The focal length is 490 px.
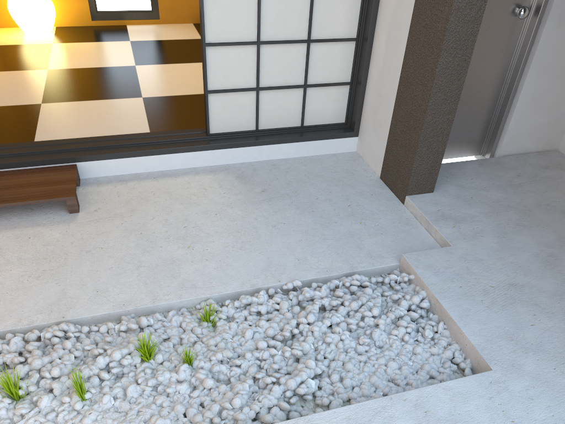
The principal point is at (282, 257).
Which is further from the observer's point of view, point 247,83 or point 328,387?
point 247,83

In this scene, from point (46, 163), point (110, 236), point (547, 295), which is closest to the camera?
point (547, 295)

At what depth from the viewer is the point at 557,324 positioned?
1.99 meters

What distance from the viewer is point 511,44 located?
2810mm

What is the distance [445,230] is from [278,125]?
4.14 feet

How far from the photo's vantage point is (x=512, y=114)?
9.84 ft

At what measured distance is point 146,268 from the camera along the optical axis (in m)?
2.23

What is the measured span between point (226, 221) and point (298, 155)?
86cm

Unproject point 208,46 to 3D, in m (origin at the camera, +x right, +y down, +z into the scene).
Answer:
(-0.41, -1.16, 2.67)

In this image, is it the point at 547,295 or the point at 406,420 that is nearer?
the point at 406,420

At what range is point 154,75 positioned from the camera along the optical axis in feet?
12.5

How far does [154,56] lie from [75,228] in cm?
234

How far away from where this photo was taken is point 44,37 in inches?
175

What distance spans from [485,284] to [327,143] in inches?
56.9

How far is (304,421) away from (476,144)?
2384 mm

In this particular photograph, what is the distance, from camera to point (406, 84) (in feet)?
8.40

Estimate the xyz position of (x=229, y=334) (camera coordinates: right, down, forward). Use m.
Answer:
(-0.21, 0.31, 1.96)

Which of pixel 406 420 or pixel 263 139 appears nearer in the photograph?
pixel 406 420

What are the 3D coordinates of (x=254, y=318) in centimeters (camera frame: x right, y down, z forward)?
(-12, 26, 206)

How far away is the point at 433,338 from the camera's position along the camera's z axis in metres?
2.04

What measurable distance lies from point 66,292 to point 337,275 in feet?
3.94

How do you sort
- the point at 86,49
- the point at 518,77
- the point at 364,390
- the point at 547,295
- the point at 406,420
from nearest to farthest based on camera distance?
the point at 406,420
the point at 364,390
the point at 547,295
the point at 518,77
the point at 86,49

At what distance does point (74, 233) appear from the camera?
2.41 metres
